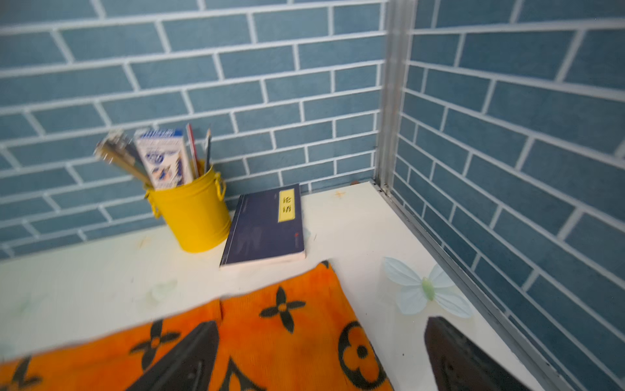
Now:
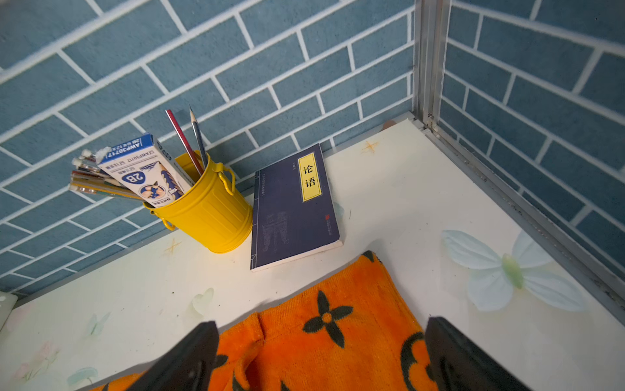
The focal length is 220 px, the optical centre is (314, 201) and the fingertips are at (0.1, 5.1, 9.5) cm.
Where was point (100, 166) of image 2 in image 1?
[135, 140]
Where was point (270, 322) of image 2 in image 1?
[230, 307]
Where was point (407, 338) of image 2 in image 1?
[345, 327]
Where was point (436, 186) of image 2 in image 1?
[383, 228]
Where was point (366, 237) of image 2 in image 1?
[325, 255]
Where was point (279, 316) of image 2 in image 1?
[239, 303]
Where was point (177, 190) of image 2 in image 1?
[181, 179]
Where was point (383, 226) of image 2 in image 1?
[340, 249]
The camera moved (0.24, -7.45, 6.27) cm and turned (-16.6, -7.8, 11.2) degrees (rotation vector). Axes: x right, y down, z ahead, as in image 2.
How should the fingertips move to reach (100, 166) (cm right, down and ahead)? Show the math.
In image 1: (135, 140)
Lens distortion: small
With the camera's turn undone = (135, 140) rotated by (16.6, 7.8, -11.2) degrees = (151, 110)
Shift in y = 110 - 166 = -56 px
Pixels from centre = 110 - 201 = -91 px
Depth = (focal length · move down - pixels from centre · move ahead) / shift = (220 · (-7.45) - (-91) · 6.27) / (-56) = (-1639 - (-570.57)) / (-56) = -1068.43 / (-56) = 19.1 cm
Right of the camera ≈ -18.8 cm
Down from the camera ≈ -2.9 cm
From the fingertips = (right, down, depth) - fingertips = (-18.8, -2.9, 19.1) - (0.1, 5.1, 9.5) = (-18.9, -8.0, 9.6) cm
Would closing now pinch that exact spot? no
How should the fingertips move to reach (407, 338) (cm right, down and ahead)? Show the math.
In image 1: (345, 327)
Lens distortion: small
With the camera's turn undone = (345, 327) rotated by (16.6, 7.8, -11.2) degrees = (388, 245)
Shift in y = 245 - 338 = -93 px
Pixels from centre = 245 - 201 = 44 px
Depth = (focal length · move down - pixels from centre · move ahead) / shift = (220 · (-7.45) - 44 · 6.27) / (-93) = (-1639 - 275.88) / (-93) = -1914.88 / (-93) = 20.6 cm
Right of the camera ≈ 8.7 cm
Down from the camera ≈ 12.0 cm
From the fingertips = (right, down, depth) - fingertips = (8.7, 12.0, 20.6) - (0.1, 5.1, 9.5) = (8.6, 6.9, 11.1) cm
Would closing now pinch that exact spot? no
